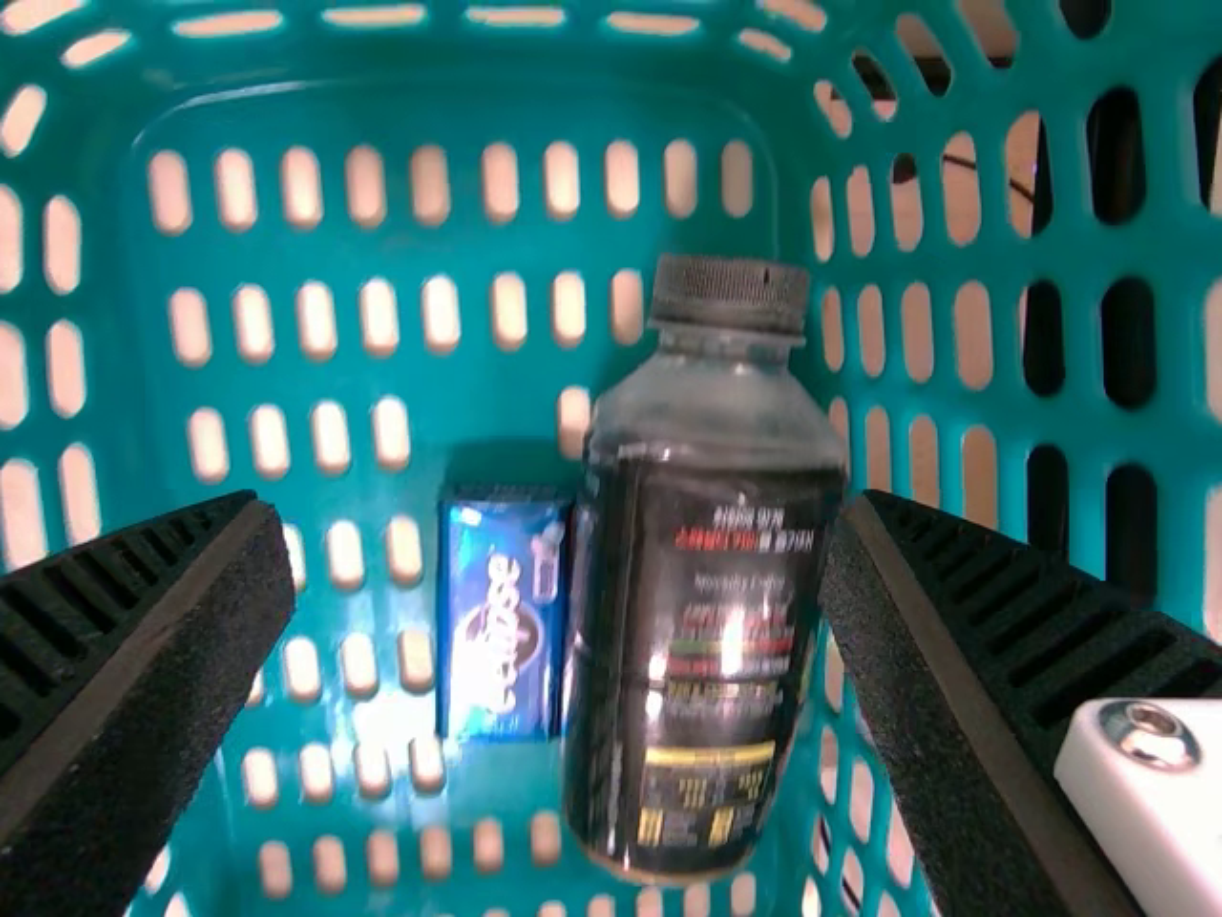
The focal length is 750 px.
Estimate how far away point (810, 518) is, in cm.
17.9
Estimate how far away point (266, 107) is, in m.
0.205
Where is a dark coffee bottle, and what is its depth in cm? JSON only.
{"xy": [701, 631], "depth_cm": 17.9}
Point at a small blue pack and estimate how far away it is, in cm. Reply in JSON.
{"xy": [505, 618], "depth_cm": 21.8}
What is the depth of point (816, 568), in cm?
18.4
